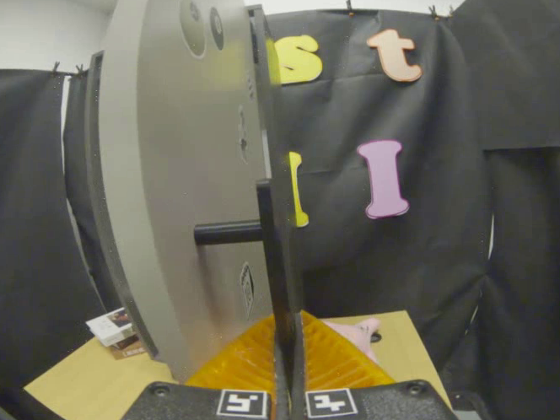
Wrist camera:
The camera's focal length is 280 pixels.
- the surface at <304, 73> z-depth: 90.7 centimetres
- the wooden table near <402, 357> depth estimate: 62.2 centimetres
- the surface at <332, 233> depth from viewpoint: 100.2 centimetres
